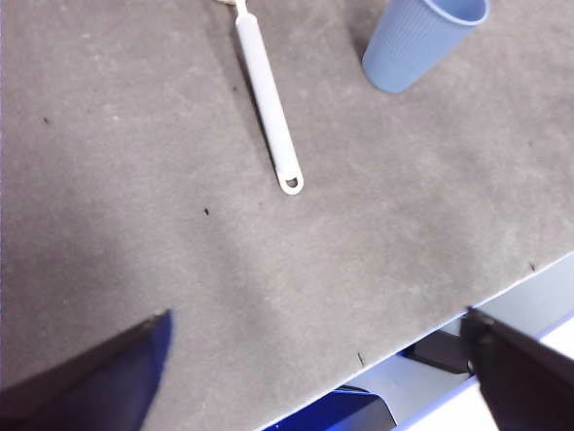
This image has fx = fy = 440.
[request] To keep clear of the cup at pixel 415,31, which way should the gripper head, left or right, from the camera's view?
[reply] left
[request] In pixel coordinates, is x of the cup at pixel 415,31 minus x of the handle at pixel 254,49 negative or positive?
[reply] positive
